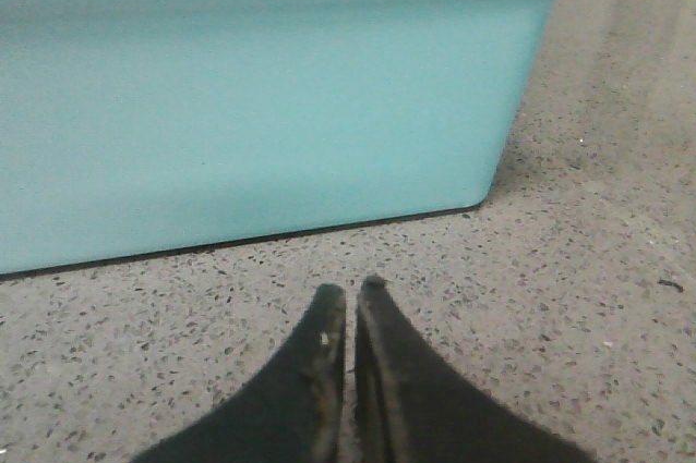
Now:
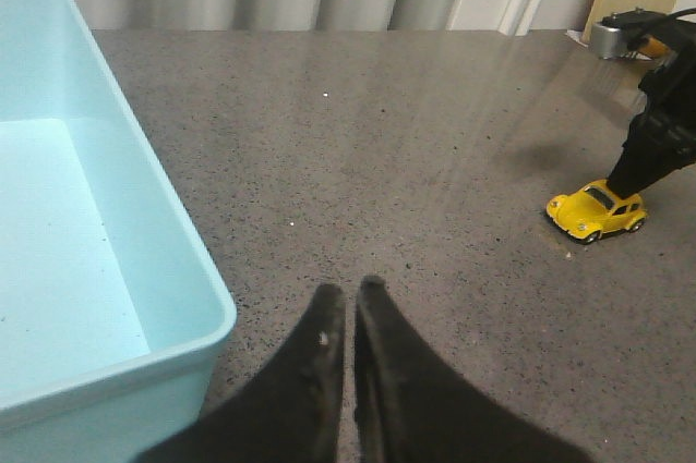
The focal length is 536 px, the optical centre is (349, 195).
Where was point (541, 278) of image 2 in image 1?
out of view
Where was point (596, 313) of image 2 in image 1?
out of view
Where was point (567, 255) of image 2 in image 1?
out of view
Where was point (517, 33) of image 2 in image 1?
out of view
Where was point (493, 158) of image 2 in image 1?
out of view
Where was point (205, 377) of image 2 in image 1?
[540, 35]
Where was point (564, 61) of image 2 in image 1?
out of view
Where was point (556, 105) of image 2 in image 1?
out of view
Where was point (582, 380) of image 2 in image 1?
out of view
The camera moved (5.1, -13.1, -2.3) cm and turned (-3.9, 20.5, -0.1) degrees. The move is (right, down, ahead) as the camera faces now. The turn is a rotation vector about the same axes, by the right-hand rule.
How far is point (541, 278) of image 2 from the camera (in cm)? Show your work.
In image 1: out of view, so can't triangulate
Depth ≈ 42.6 cm
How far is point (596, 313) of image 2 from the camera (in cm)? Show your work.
In image 1: out of view, so can't triangulate
Depth ≈ 41.1 cm
